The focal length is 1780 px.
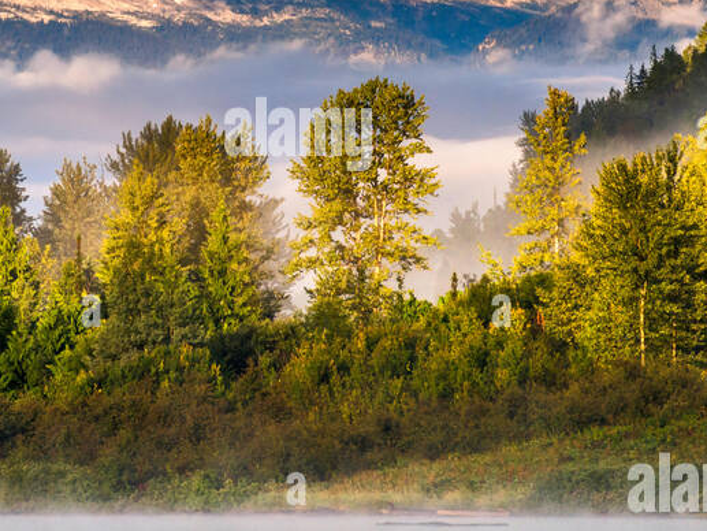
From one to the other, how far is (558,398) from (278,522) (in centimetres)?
1193

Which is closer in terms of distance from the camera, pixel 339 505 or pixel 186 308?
pixel 339 505

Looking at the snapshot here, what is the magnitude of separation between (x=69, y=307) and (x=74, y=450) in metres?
13.1

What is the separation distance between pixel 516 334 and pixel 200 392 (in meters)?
11.8

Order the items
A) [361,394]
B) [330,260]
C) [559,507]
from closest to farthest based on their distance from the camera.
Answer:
[559,507] → [361,394] → [330,260]

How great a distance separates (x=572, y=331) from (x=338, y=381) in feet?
29.0

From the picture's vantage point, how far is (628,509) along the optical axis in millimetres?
53148

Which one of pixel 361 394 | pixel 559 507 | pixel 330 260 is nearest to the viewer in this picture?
pixel 559 507

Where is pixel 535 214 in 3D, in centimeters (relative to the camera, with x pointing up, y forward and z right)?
(228, 7920, 805)

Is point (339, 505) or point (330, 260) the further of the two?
point (330, 260)

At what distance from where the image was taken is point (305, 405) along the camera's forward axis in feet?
212

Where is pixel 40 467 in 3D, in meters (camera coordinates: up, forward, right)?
(-6.86, 60.59, -10.65)

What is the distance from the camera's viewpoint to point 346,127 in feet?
256

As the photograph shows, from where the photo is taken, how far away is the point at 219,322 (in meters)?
73.1

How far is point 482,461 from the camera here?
58.0 meters

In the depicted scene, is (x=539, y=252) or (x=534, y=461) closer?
(x=534, y=461)

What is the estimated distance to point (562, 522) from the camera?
51.7 meters

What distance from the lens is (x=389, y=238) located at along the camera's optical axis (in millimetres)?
76846

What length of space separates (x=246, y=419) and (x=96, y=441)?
5.37m

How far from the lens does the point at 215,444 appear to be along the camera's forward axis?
6128 centimetres

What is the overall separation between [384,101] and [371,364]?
1552 centimetres

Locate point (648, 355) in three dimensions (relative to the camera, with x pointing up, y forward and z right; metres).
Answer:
(-3.23, 65.03, 10.68)

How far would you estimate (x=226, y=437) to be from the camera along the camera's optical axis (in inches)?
2431
